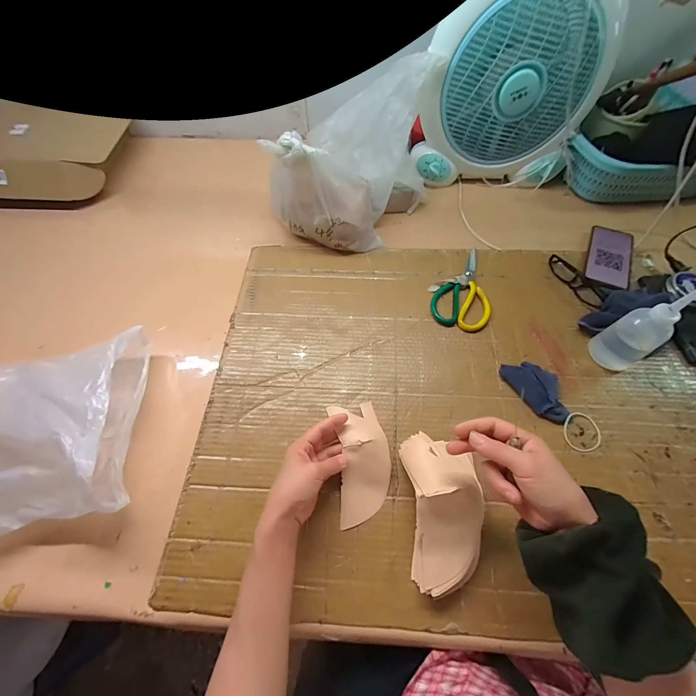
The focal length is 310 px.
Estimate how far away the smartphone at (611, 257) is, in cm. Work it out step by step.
Opposite edges: (614, 230), (605, 285)
Actual size across the line of sight: about 11.0 cm
Size in the image = sqrt((614 - 605)^2 + (285 - 230)^2) = 56 px
Depth = focal length * actual size / size in the image = 310 * 11.0 / 56 = 60.9 cm
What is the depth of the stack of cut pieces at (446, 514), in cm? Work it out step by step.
Opposite edges: (422, 431), (438, 598)
Actual size across the line of sight: about 20.4 cm
Size in the image = sqrt((438 - 422)^2 + (598 - 431)^2) = 168 px
Depth = focal length * actual size / size in the image = 310 * 20.4 / 168 = 37.6 cm
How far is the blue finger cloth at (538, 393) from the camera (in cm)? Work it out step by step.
Opposite edges: (504, 364), (562, 425)
Actual size across the line of sight: about 12.8 cm
Size in the image = sqrt((562 - 504)^2 + (425 - 364)^2) = 84 px
Depth = focal length * actual size / size in the image = 310 * 12.8 / 84 = 47.2 cm
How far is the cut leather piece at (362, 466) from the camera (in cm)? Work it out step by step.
Opposite edges: (338, 406), (353, 527)
Actual size across the line of sight: about 16.8 cm
Size in the image = sqrt((353 - 338)^2 + (527 - 406)^2) = 122 px
Depth = focal length * actual size / size in the image = 310 * 16.8 / 122 = 42.7 cm
